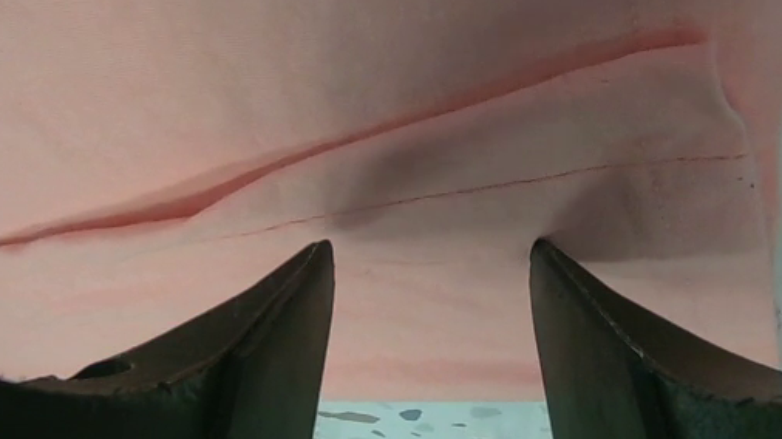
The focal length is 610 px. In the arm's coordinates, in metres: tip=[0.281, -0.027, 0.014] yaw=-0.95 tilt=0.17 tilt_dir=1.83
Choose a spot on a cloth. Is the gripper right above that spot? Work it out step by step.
Cloth: pixel (428, 34)
Going straight down, the gripper lands at: (435, 230)
Gap right in the image ≈ -0.001 m
Gap up in the image ≈ 0.057 m
Image right, in the arm's axes = (cos(yaw), sin(yaw)) = (cos(-0.95), sin(-0.95)) = (0.582, -0.813)
Image up, in the arm's axes = (-sin(yaw), cos(yaw)) = (0.813, 0.582)
Move = gap right × image right + gap up × image up = -0.001 × (0.582, -0.813) + 0.057 × (0.813, 0.582) = (0.046, 0.034) m
New position = tip + move = (0.281, -0.027) + (0.046, 0.034) = (0.327, 0.007) m
Distance to move = √(0.046² + 0.034²) = 0.057 m
Lined up (within 0.02 m)? 0.057 ≥ 0.02, so no
